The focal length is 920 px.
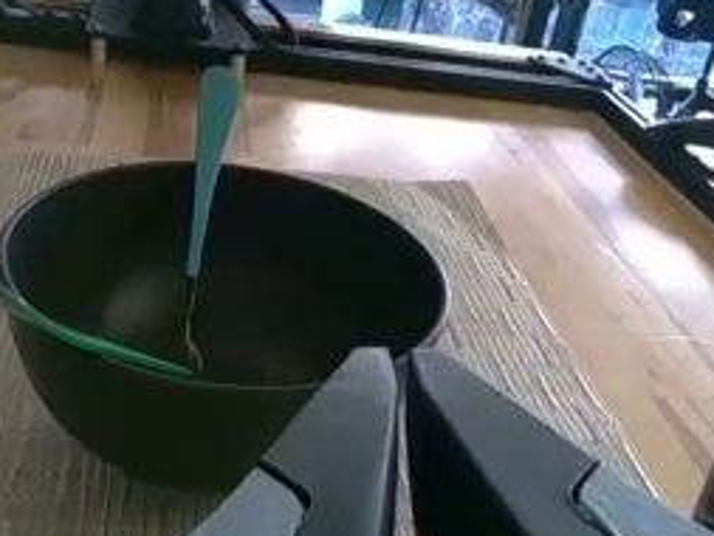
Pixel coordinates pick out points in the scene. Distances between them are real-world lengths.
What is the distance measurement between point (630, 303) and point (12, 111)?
39.6 centimetres

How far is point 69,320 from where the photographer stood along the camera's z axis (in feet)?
1.106

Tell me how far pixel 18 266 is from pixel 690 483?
10.58 inches

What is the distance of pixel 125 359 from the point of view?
0.244 meters

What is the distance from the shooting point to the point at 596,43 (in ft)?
10.963

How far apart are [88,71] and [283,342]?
38.8cm

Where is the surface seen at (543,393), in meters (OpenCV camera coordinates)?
(0.081, 0.054, 0.407)

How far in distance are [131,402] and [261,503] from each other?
18.8 cm

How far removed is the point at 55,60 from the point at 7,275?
443 millimetres

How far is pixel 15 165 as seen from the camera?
1.668ft

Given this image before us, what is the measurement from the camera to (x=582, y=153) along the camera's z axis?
2.276 ft

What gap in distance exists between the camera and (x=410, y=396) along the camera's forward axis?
9.6 centimetres

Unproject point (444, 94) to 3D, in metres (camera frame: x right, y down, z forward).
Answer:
(0.071, -0.144, 0.759)

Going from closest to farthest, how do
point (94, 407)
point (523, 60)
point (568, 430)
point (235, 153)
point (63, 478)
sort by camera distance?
point (94, 407) < point (63, 478) < point (568, 430) < point (235, 153) < point (523, 60)

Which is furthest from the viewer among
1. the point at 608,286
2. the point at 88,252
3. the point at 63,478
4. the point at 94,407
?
the point at 608,286

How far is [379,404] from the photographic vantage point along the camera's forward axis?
8.8 centimetres

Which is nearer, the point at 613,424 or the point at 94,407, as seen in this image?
the point at 94,407

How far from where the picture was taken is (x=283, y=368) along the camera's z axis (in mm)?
361

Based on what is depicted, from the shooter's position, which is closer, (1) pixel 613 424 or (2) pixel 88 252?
(2) pixel 88 252

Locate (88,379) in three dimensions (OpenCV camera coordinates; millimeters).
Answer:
(-74, 30, 250)

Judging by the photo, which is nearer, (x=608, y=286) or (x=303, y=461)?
(x=303, y=461)

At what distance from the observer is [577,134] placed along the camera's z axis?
0.731 meters

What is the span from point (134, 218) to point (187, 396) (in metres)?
0.133
